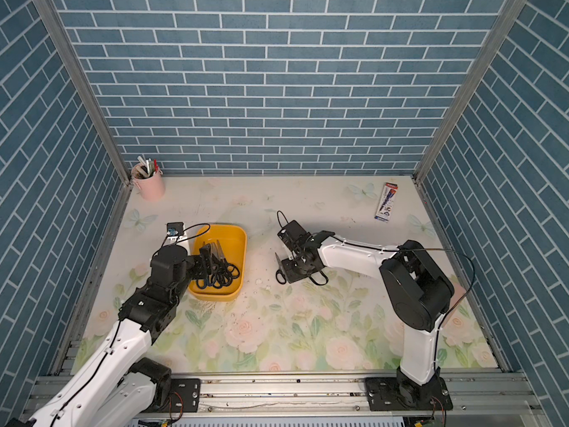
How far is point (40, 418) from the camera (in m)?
0.41
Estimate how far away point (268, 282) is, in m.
0.95
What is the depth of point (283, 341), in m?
0.84
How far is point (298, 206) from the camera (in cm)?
114.4
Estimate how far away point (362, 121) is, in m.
1.08
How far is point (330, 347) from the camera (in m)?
0.83
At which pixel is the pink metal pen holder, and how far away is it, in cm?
(154, 188), 110.2 cm
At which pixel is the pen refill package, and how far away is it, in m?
(383, 212), 1.105 m
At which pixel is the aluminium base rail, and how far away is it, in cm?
(276, 396), 76.6 cm
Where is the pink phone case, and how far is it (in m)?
(459, 290), 0.918 m
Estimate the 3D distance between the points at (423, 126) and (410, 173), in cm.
23.5
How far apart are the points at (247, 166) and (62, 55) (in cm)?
68.5
